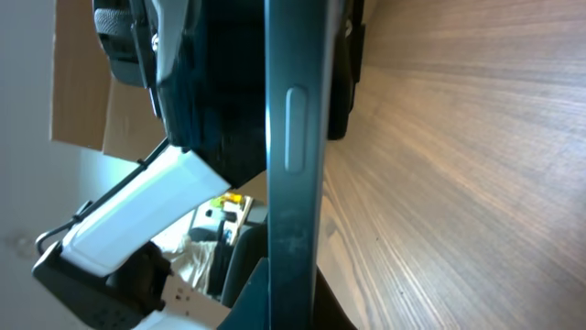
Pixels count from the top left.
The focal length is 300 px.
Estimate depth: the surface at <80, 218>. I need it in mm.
~274 millimetres
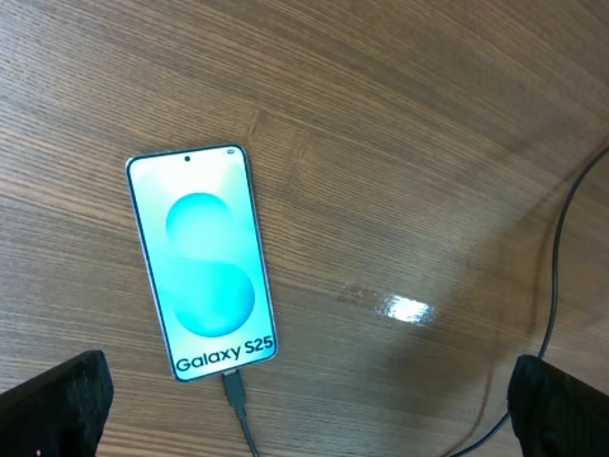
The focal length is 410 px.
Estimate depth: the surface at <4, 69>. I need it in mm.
~219 millimetres
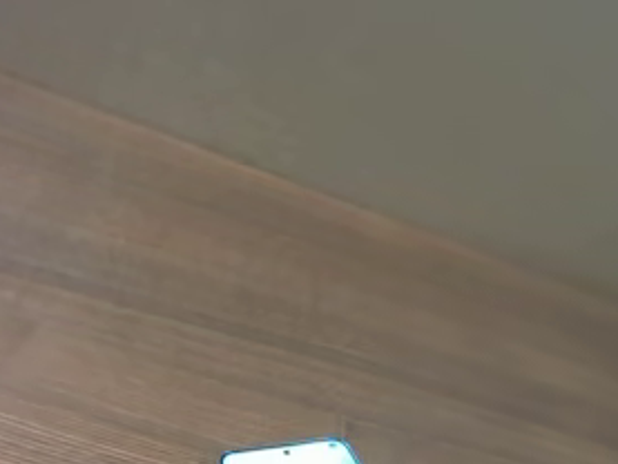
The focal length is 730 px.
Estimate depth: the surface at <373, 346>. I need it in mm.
~453 millimetres
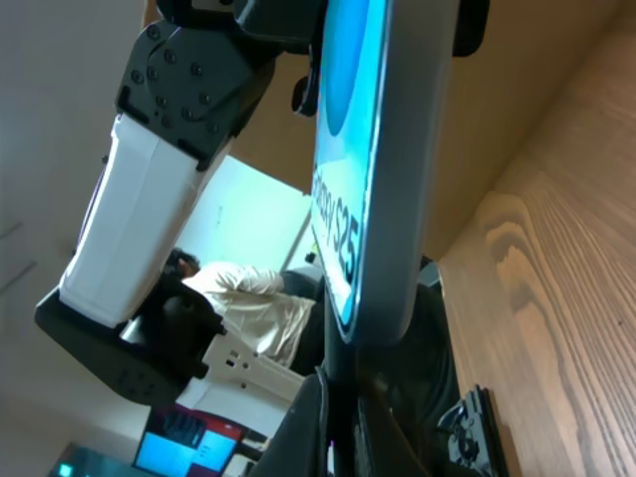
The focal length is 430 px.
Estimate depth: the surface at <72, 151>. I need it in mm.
~2728 millimetres
